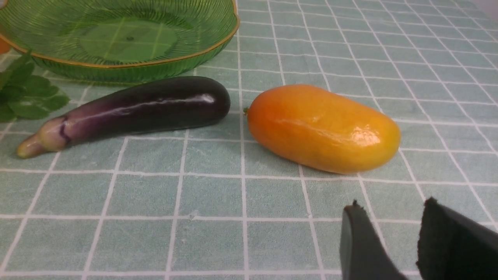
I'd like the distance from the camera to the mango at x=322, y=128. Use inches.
10.3

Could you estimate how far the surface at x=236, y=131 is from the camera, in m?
0.319

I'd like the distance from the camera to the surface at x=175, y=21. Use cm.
45.5

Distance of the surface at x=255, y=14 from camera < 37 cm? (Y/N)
N.

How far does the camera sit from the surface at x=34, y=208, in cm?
24.0

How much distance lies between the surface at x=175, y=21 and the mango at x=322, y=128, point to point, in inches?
11.3

